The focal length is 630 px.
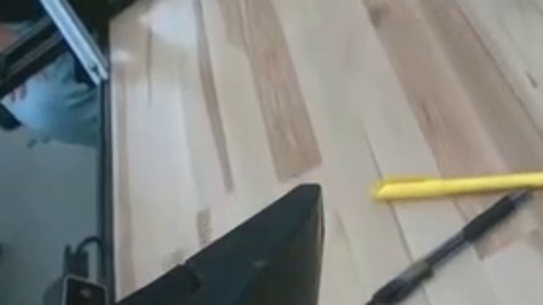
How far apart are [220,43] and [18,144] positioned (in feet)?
6.93

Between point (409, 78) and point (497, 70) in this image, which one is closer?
point (497, 70)

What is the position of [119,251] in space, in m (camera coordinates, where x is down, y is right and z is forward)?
(0.091, -0.137, 0.639)

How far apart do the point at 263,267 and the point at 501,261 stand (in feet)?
1.19

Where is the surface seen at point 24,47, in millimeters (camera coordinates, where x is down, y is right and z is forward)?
(-146, -330, 930)

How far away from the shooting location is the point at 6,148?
104.78 inches

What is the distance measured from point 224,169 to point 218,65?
0.14m

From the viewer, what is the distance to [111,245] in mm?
649

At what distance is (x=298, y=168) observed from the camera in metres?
0.55

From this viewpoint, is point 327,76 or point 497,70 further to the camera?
point 327,76

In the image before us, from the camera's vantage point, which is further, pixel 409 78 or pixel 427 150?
pixel 409 78

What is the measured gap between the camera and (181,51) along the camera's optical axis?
739mm

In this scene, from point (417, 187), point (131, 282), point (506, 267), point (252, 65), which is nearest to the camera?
point (506, 267)

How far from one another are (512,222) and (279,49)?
12.42 inches

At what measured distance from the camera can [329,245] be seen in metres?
0.49

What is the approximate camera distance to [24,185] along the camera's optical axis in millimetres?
2451

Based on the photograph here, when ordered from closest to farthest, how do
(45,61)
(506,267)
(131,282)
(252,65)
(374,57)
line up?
(506,267) → (374,57) → (131,282) → (252,65) → (45,61)

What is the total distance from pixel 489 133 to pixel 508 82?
0.04m

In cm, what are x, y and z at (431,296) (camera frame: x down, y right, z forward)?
(9.7, 10.8, 42.2)

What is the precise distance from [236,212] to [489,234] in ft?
0.76

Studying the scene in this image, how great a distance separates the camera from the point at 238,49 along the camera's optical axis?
2.228ft

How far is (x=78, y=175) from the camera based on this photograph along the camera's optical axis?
228.9cm

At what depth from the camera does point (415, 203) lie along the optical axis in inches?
18.19
